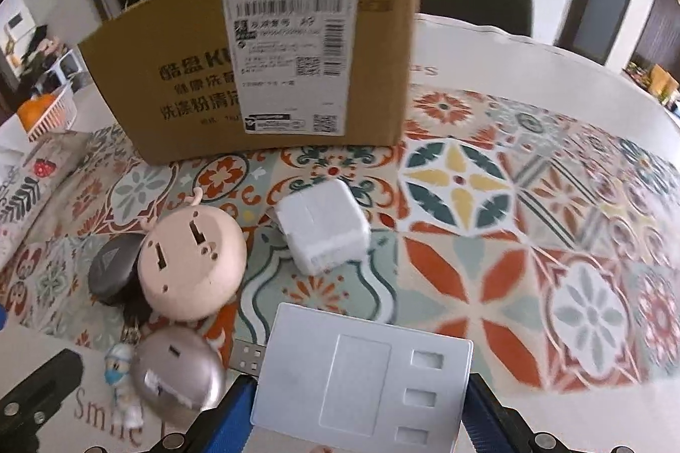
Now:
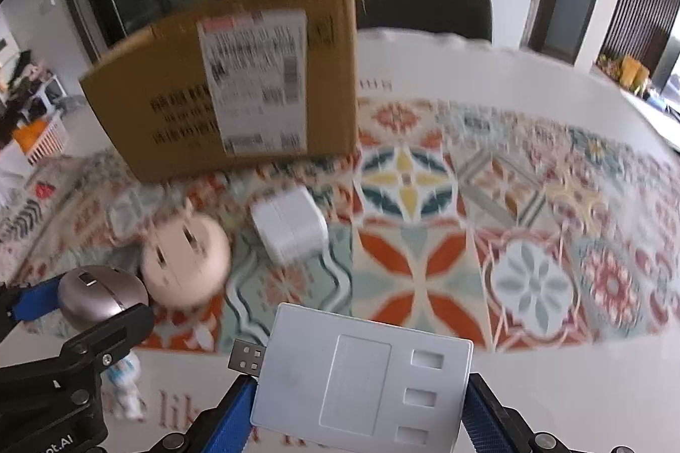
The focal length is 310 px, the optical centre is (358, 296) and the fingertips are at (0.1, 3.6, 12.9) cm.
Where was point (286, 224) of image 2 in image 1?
[318, 223]
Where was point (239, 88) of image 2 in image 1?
[267, 55]
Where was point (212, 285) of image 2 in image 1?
[222, 293]
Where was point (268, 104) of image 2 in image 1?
[302, 76]
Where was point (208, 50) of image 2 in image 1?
[232, 8]
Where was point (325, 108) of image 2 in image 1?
[372, 87]
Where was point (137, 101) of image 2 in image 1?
[144, 67]
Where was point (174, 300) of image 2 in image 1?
[174, 309]
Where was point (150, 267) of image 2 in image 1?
[147, 267]
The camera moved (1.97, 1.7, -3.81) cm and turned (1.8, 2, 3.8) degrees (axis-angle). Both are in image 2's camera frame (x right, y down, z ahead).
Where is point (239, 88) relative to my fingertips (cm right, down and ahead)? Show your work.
In image 1: (267, 55)
Lens distortion: too large to triangulate
Estimated depth ≈ 18.0 cm
Right of the camera ≈ -8.9 cm
Down from the camera ≈ -15.5 cm
Offset = (right, down, depth) − fingertips = (-8.9, -15.5, 18.0) − (0.1, 3.6, 12.9) = (-9.0, -19.1, 5.1) cm
Would closing now pinch that exact spot? no
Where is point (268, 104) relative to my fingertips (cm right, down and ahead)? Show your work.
In image 1: (302, 76)
Lens distortion: too large to triangulate
Estimated depth ≈ 19.9 cm
Right of the camera ≈ -7.0 cm
Down from the camera ≈ -14.9 cm
Offset = (right, down, depth) − fingertips = (-7.0, -14.9, 19.9) − (0.1, 3.6, 12.9) = (-7.1, -18.5, 7.0) cm
Would closing now pinch that exact spot? no
